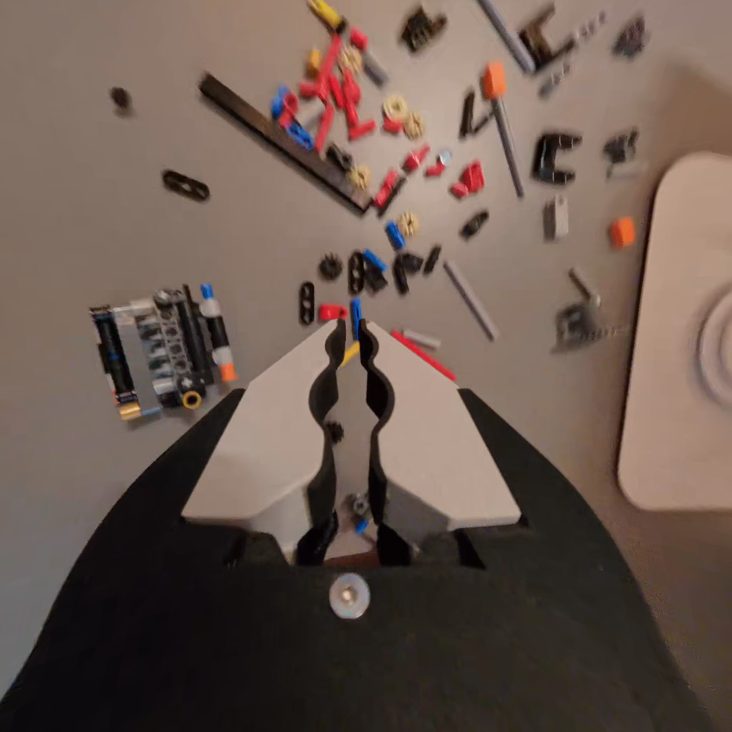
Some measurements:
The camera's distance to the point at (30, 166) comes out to 6.4 in.
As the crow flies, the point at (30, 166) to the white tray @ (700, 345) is 15.4 in.
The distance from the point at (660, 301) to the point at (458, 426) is 8.7 in.
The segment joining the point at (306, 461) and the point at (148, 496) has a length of 1.2 in.
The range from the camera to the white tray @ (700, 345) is 8.9 in.
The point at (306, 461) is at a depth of 2.9 in.
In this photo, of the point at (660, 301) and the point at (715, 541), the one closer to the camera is the point at (660, 301).
